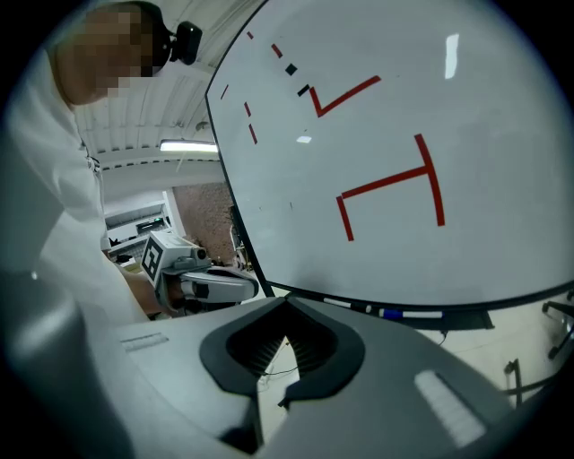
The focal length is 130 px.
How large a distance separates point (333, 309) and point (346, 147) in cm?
21.5

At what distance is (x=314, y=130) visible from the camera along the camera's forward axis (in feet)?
0.667

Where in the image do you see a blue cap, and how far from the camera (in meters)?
(391, 314), 0.183 meters

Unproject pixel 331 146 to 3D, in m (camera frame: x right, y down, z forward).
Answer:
(0.072, -0.134, 0.196)

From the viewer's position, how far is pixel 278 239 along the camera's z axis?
0.362m

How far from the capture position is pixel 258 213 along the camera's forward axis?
38.6cm

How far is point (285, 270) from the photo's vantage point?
38.4 cm

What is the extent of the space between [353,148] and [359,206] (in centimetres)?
9.1

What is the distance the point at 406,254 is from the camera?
0.539ft

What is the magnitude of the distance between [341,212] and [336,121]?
151 mm

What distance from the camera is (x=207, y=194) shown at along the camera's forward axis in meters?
3.281

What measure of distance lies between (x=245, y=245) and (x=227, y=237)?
3071 millimetres

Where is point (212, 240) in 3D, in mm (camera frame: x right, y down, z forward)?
(-2196, 360, 3637)

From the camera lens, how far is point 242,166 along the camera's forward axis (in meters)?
0.370

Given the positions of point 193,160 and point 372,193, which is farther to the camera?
point 193,160

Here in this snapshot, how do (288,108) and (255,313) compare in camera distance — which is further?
(288,108)

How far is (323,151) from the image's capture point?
20.8 cm

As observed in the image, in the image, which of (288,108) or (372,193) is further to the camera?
(288,108)
